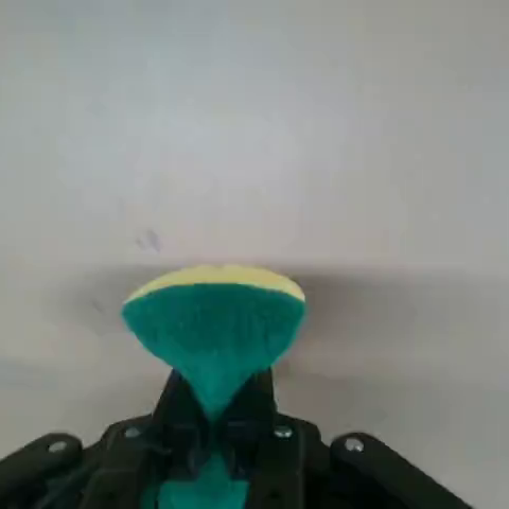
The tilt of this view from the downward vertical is 5 degrees.
